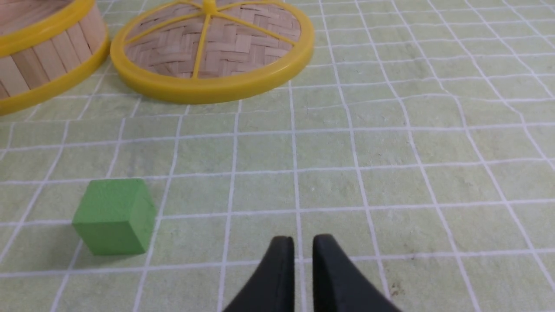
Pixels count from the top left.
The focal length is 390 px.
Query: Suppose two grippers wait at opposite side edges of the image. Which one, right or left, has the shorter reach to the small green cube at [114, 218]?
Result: left
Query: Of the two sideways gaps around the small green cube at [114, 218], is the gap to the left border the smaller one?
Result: yes
